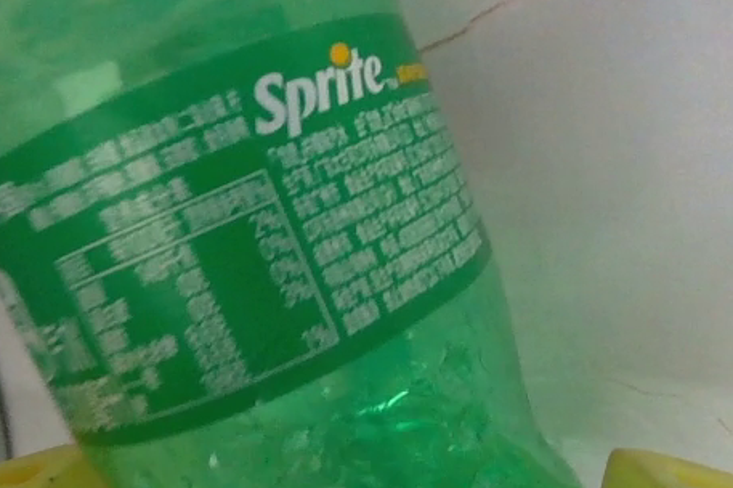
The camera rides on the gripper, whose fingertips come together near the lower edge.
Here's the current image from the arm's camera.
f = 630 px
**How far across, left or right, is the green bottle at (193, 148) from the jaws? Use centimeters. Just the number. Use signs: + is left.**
1.6

